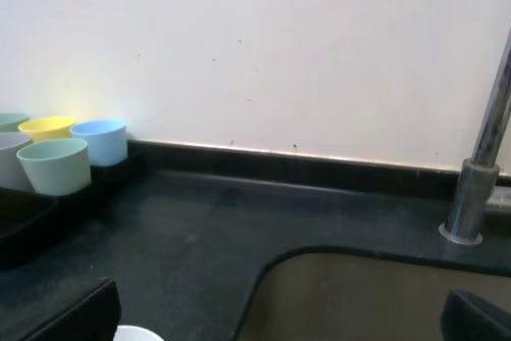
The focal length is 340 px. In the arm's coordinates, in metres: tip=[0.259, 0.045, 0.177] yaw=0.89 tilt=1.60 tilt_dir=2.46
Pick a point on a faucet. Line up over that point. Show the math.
Faucet: at (481, 197)
Spot straight below the gripper: below the picture
Gap right in the picture ≈ 0.206 m
Gap up in the picture ≈ 0.241 m
Picture right, in the arm's axes = (cos(yaw), sin(yaw)) = (cos(0.89), sin(0.89)) = (0.629, 0.777)
Picture up, in the arm's axes = (-sin(yaw), cos(yaw)) = (-0.777, 0.629)
Move = gap right × picture right + gap up × picture up = 0.206 × (0.629, 0.777) + 0.241 × (-0.777, 0.629) = (-0.058, 0.312) m
Goal = tip + move = (0.259, 0.045) + (-0.058, 0.312) = (0.201, 0.357) m
Distance to move = √((-0.058)² + 0.312²) = 0.317 m
Lined up before the move (within 0.02 m)? 0.317 ≥ 0.02, so no
